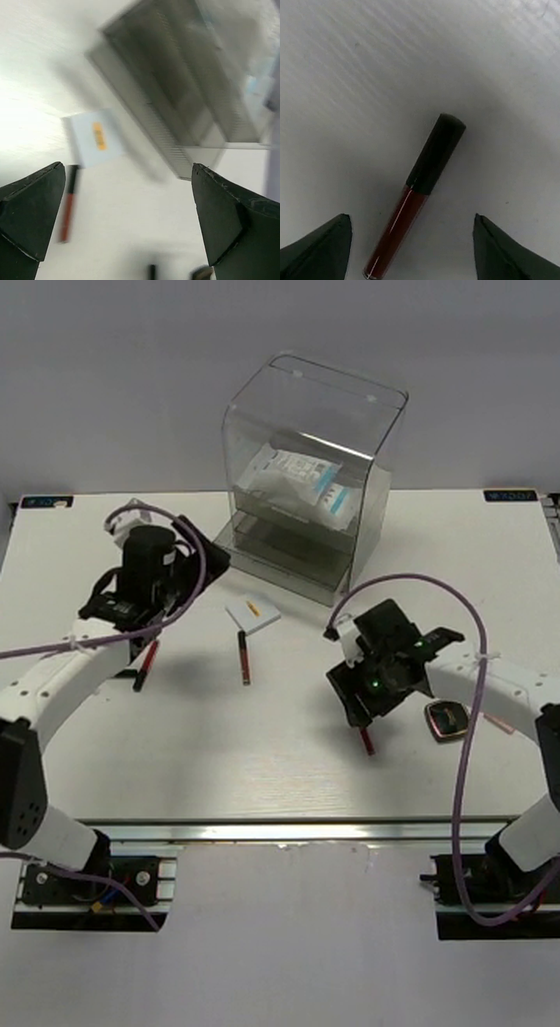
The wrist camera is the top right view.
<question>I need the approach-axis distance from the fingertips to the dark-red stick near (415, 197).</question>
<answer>2.0 cm</answer>
